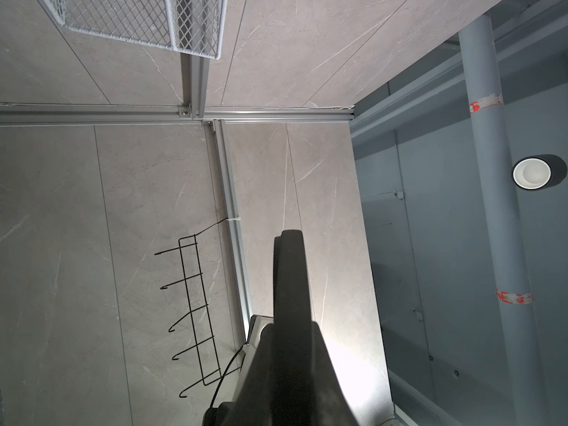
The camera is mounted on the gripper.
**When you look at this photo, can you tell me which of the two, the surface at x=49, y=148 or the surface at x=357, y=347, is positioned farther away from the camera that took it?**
surface at x=357, y=347

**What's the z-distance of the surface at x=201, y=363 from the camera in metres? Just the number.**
0.654

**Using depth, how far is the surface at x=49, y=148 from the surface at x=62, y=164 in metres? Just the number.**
0.041

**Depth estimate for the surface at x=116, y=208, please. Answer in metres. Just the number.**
0.604

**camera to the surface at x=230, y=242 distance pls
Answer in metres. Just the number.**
0.680

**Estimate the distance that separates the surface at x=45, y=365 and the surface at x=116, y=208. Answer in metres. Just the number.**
0.339

